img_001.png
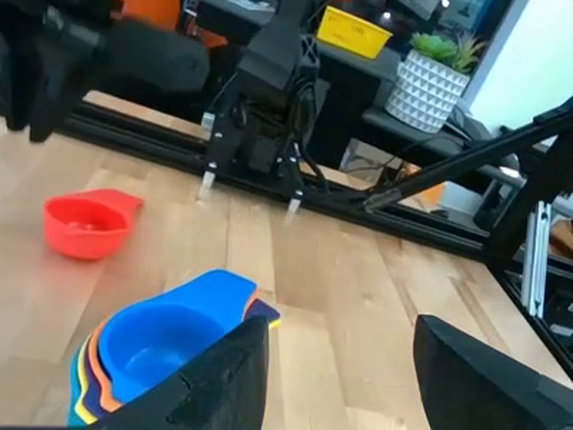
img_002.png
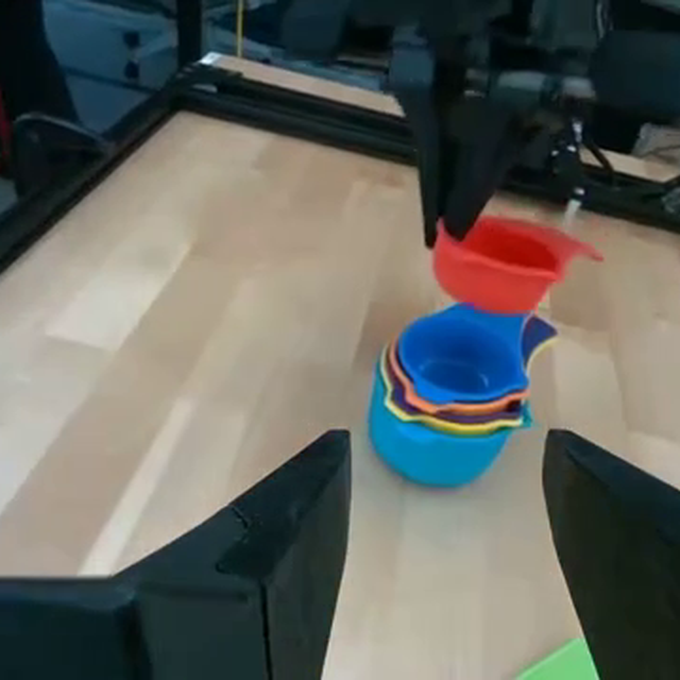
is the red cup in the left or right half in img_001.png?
Left
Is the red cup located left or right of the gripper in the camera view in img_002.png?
Right
